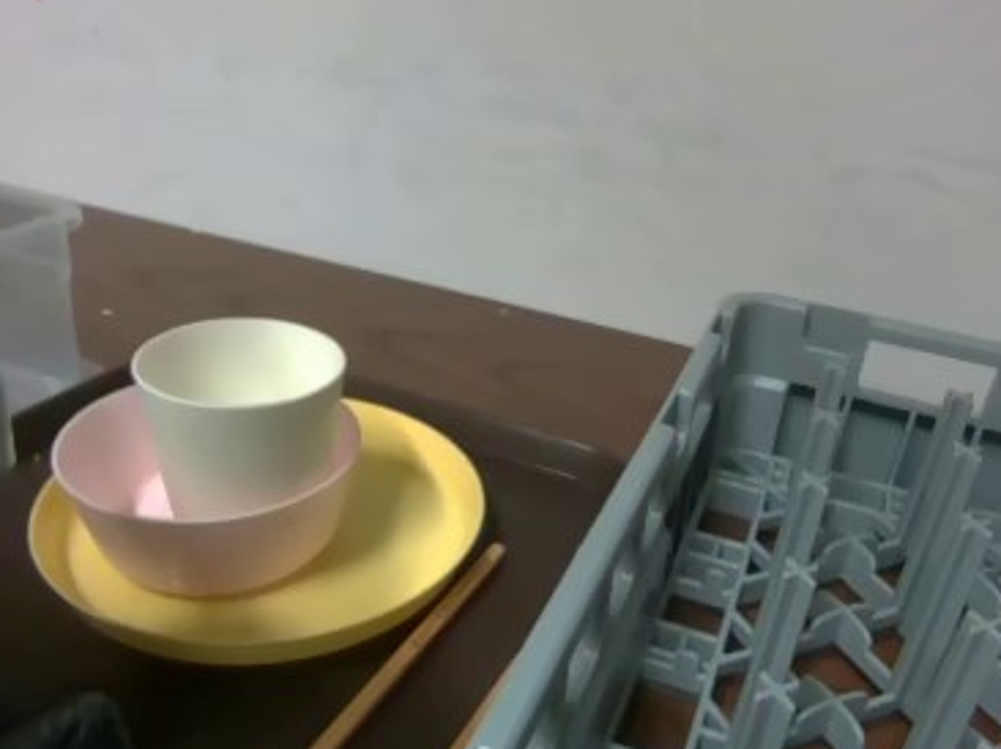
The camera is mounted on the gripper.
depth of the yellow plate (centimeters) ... 37.7
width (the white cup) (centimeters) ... 7.0
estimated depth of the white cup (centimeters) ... 35.5
